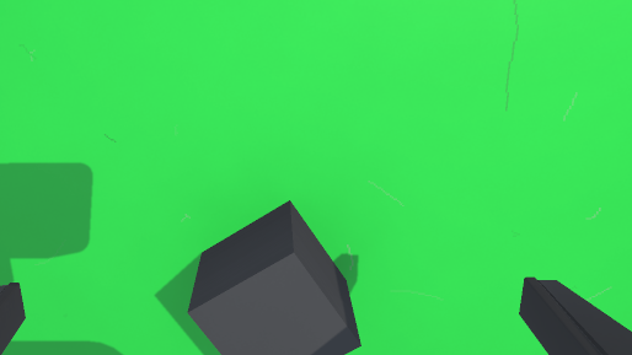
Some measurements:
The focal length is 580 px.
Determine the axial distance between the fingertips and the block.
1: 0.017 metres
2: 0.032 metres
2
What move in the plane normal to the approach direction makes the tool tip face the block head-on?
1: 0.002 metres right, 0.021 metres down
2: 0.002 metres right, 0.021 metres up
1
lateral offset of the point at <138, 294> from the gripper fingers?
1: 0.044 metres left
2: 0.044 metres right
1
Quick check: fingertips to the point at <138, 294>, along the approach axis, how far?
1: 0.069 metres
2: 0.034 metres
1
